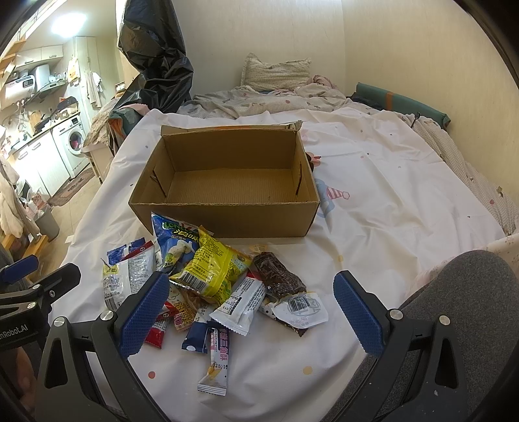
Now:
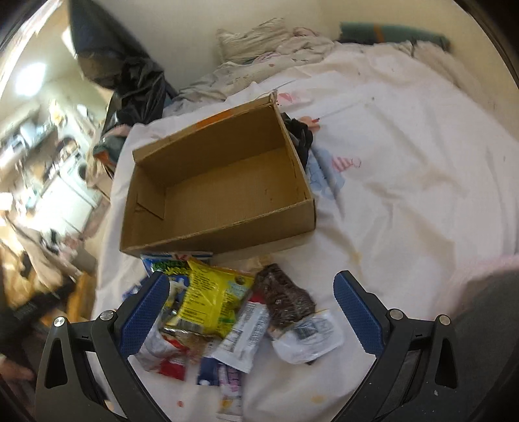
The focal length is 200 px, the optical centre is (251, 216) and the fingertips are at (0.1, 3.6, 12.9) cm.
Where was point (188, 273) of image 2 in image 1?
[197, 239]
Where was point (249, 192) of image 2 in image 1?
[254, 194]
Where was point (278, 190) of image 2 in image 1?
[280, 199]
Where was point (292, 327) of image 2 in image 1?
[288, 299]
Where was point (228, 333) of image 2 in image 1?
[228, 298]
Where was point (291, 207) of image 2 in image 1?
[301, 203]
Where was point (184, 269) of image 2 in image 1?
[192, 236]
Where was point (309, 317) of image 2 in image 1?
[302, 294]
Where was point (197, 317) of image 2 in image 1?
[204, 275]
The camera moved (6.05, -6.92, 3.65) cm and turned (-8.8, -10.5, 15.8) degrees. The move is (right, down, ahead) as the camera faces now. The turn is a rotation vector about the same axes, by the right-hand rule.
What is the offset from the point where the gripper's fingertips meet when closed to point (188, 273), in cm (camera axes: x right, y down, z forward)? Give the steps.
Same point in image 1: (197, 239)
Lens distortion: small
Without the rotation = (197, 239) rotated by (8.8, 10.5, -15.8) degrees = (239, 217)
Parallax in y = 217 - 273 = -56 px
Pixels from centre = 217 - 216 = 1 px
Depth = (focal length * move down - pixels from centre * move ahead) / parallax = (200 * (-6.92) - 1 * 3.65) / (-56) = (-1384 - 3.65) / (-56) = -1387.65 / (-56) = 24.8 cm
Right of the camera ~ -8.3 cm
Down from the camera ~ 7.6 cm
From the fingertips = (right, down, depth) - fingertips = (-8.3, 7.6, 24.8) - (0.1, 3.6, 12.9) = (-8.4, 4.0, 11.9) cm
Would the fingertips close on that exact spot? no
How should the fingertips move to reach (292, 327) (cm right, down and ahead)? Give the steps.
Same point in image 1: (288, 299)
Lens distortion: too large to triangulate
Estimated depth ~ 17.7 cm
Right of the camera ~ 4.2 cm
Down from the camera ~ 11.3 cm
From the fingertips = (right, down, depth) - fingertips = (4.2, 11.3, 17.7) - (0.1, 3.6, 12.9) = (4.1, 7.7, 4.8) cm
Would the fingertips close on that exact spot? no
